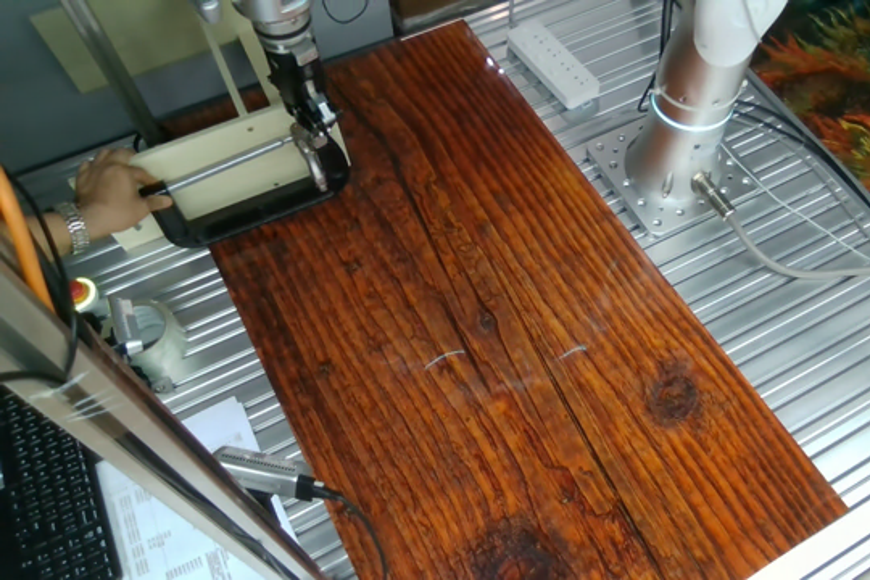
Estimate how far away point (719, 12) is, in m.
0.910
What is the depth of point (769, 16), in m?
0.934
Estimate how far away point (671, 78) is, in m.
1.054
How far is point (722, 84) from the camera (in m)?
1.030
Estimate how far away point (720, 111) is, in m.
1.085
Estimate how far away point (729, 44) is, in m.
0.962
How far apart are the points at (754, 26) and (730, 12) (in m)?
0.051
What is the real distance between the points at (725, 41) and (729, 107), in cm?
15.0
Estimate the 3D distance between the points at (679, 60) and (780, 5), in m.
0.148
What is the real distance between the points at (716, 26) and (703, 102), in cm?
14.2
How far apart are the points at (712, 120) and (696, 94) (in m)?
0.064
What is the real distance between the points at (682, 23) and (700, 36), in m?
0.046
